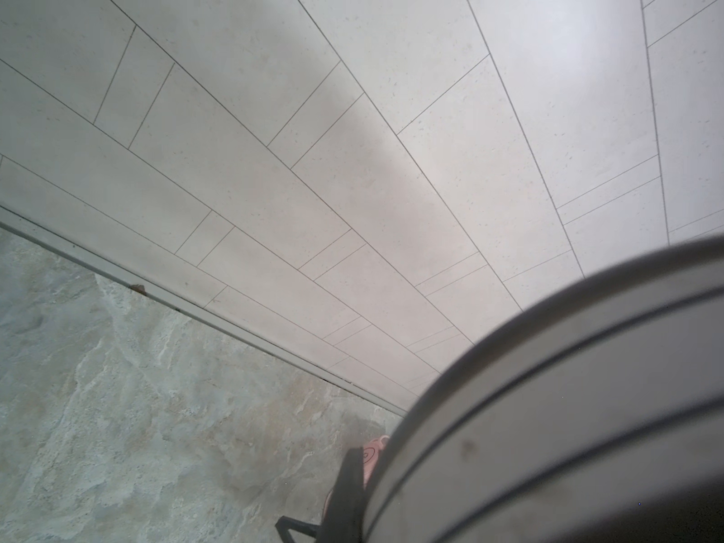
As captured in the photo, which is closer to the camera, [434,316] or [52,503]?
[52,503]

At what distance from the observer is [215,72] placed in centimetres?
33.6

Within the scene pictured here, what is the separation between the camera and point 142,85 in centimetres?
34.4

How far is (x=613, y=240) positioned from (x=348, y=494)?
593 mm

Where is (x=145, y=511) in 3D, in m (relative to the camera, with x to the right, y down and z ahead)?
(-0.283, 0.294, 0.383)

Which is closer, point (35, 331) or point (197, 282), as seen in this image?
point (35, 331)

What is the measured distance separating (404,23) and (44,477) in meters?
0.598

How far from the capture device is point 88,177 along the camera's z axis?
41.4 cm

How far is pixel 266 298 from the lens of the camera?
1.950 feet

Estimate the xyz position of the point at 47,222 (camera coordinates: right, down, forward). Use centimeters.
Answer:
(-46.8, -6.8, 46.0)

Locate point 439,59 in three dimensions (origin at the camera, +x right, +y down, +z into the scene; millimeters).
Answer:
(81, -204, 327)

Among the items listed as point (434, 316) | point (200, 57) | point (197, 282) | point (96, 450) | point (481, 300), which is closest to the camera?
point (200, 57)

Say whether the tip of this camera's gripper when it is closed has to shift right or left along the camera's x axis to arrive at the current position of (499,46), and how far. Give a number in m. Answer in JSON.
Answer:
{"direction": "right", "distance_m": 0.139}

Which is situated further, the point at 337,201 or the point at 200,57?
the point at 337,201

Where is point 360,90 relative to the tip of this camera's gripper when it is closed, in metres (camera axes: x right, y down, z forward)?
(-0.002, -0.243, 0.257)

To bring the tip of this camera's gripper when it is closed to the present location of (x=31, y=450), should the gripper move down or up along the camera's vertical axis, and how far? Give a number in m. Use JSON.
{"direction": "down", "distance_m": 0.134}

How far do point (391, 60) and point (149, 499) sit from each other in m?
0.586

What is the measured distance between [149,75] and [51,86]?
0.110m

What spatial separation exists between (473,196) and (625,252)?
29.7cm

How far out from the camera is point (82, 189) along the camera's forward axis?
425 mm

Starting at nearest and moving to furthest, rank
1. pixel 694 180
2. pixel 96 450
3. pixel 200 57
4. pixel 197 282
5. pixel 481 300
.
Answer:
1. pixel 200 57
2. pixel 96 450
3. pixel 694 180
4. pixel 197 282
5. pixel 481 300

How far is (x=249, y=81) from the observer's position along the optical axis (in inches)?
13.45

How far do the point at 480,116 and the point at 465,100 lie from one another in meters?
0.028

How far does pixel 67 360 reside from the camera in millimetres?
397

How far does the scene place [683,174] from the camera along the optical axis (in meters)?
0.407

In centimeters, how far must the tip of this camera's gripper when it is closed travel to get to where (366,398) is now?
79.1

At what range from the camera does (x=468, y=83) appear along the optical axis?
1.120 feet
